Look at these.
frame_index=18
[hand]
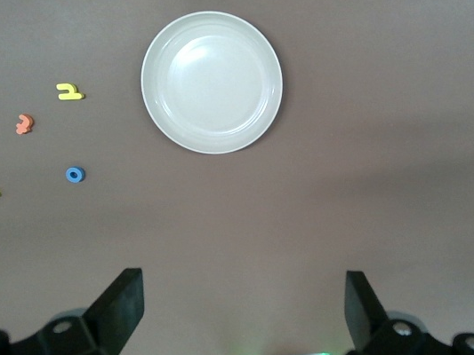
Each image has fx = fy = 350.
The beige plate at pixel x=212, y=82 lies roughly 0.38 m from the fingertips.
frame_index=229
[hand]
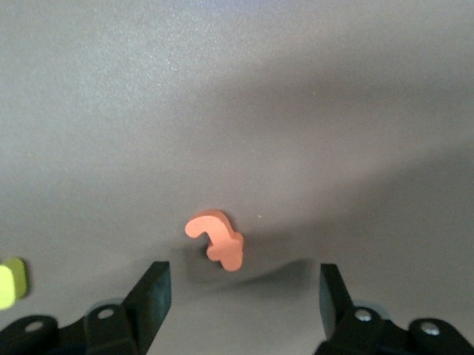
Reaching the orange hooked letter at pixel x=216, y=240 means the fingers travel 0.01 m to the left, 0.02 m up and 0.01 m back.
